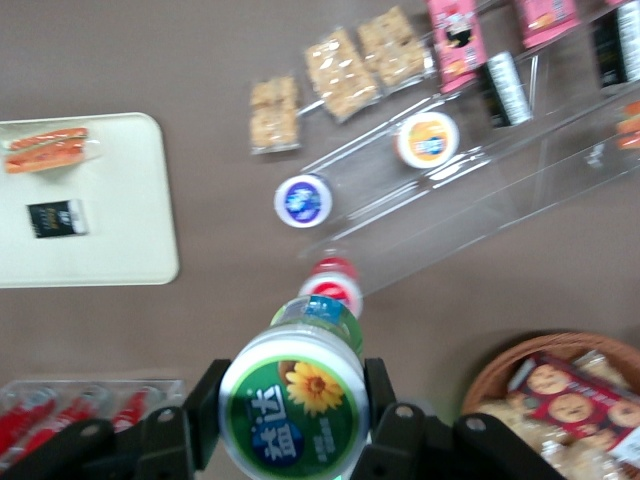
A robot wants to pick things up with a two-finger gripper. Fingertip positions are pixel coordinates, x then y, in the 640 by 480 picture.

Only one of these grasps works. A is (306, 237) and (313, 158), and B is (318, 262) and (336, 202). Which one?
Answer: A

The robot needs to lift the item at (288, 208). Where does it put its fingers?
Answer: [[286, 172], [328, 225]]

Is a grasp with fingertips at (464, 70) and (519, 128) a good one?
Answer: Yes

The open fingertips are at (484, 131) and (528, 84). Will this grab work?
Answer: Yes

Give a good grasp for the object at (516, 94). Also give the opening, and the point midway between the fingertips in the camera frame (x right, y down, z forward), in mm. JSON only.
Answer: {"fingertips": [[484, 55], [519, 127]], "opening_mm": 88, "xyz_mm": [196, -164, 421]}

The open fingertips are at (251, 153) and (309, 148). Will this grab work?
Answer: No

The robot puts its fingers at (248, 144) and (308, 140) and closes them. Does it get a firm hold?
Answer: Yes

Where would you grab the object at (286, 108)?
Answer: [[248, 117], [306, 112]]

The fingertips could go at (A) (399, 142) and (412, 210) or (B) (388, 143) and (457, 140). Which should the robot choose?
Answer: B

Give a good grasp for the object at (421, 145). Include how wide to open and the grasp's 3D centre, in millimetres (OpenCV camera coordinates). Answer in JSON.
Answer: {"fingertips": [[415, 106], [429, 176]], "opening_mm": 75, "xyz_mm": [105, -106, 414]}

